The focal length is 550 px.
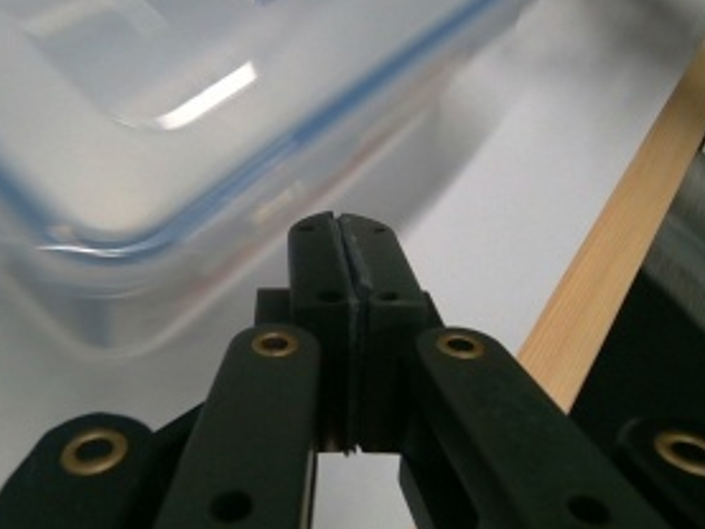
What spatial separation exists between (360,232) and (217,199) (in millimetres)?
30

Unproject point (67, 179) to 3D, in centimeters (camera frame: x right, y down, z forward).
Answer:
(-5.0, -1.5, 9.3)

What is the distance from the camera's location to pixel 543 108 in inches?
10.43

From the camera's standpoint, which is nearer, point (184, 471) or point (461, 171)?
point (184, 471)

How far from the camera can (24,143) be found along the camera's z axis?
3.68 inches

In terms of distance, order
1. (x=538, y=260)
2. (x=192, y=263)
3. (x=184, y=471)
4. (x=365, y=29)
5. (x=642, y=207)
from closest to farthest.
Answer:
1. (x=184, y=471)
2. (x=192, y=263)
3. (x=365, y=29)
4. (x=538, y=260)
5. (x=642, y=207)

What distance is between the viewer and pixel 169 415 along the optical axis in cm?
14.4

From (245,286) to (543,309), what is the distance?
110 mm

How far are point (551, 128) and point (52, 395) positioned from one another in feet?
0.752

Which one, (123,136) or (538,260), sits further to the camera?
(538,260)

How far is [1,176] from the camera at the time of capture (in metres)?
0.089

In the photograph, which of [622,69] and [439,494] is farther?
[622,69]

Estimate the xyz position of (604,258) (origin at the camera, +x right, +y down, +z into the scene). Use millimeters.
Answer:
(113, -3, 262)

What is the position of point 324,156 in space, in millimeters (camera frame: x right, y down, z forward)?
(-7, -24, 124)

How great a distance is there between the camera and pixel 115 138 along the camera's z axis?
0.328 ft

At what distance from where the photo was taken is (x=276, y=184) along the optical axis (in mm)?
112

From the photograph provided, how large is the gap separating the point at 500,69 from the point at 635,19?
0.437ft

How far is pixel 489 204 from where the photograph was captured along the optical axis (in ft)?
0.728

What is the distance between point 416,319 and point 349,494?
8.3 cm

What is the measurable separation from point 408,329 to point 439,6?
0.102 metres

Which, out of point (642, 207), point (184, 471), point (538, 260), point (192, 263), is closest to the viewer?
point (184, 471)

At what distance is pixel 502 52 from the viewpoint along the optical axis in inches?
10.74

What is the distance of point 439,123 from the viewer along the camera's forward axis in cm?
23.1
